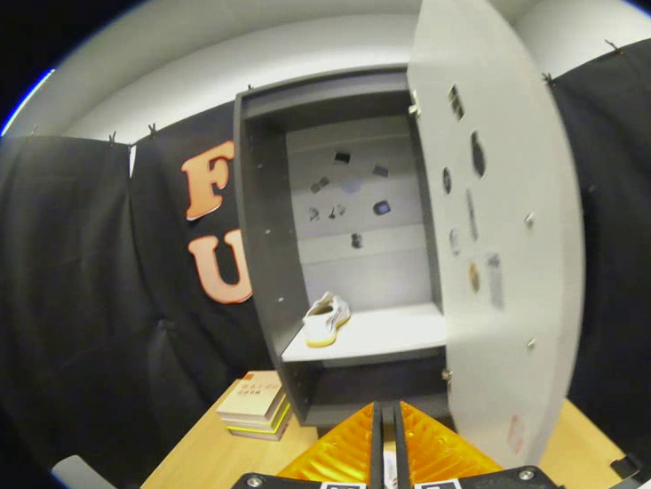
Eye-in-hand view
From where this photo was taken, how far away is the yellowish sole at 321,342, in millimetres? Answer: 536 millimetres.
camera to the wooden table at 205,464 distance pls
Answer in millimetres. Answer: Somewhere near 468 millimetres.
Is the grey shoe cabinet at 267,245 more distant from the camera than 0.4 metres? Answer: Yes.
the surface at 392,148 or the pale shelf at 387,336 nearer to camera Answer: Going with the pale shelf at 387,336.
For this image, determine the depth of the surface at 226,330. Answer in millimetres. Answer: 1115 millimetres from the camera.
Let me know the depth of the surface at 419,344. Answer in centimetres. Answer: 46.9 centimetres or so.
